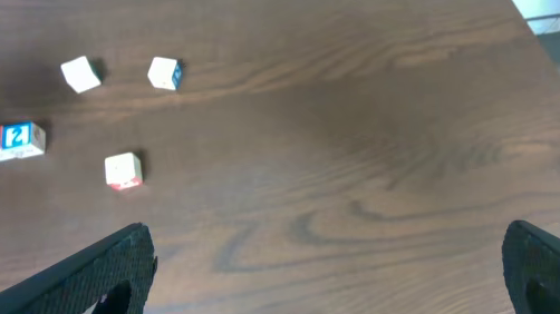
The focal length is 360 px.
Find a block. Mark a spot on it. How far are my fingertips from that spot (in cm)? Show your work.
Where the fingertips would meet: at (321, 250), depth ≈ 9.5 cm
Block: at (123, 169), depth ≈ 41.2 cm
Forward = object depth − fingertip depth = 41.2 − 9.5 = 31.7 cm
Right of the fingertips ≈ -22.8 cm
Down from the fingertips ≈ 2.4 cm
Total distance = √(forward² + right² + down²) = √(31.7² + (-22.8)² + 2.4²) = 39.1 cm
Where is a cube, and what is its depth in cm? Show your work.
Location: (78, 74)
Opposite edges: (73, 60), (88, 90)
Apparent size = √((88 − 73)² + (90 − 60)²) = 34 px
Actual size ≈ 4.1 cm
Depth = focal length × actual size / apparent size = 360 × 4.1 / 34 = 43.4 cm
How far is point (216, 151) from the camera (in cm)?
46.5
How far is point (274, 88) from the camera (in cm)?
51.5
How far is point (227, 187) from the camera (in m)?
0.446
